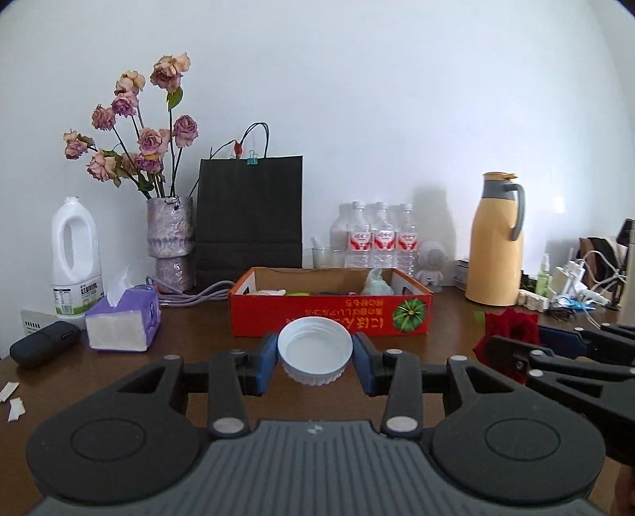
which one closer to camera, point 252,314 or point 556,380?
[A] point 556,380
[B] point 252,314
A
which one closer to camera, point 397,214 or point 368,331?
[A] point 368,331
[B] point 397,214
A
which one closer to camera, point 406,208 or point 520,320?
[A] point 520,320
[B] point 406,208
A
Does point 468,168 sit beyond the 0.96 metres mark from the camera?
[A] Yes
[B] No
B
Measure point 556,380 to point 397,214, straight line.
[A] 3.311 metres
[B] 1.522 metres
[C] 0.700 metres
[D] 0.322 metres
C
Using depth, how far is point 368,331 from point 520,320?
[A] 0.505 metres
[B] 0.305 metres
[C] 0.838 metres
B
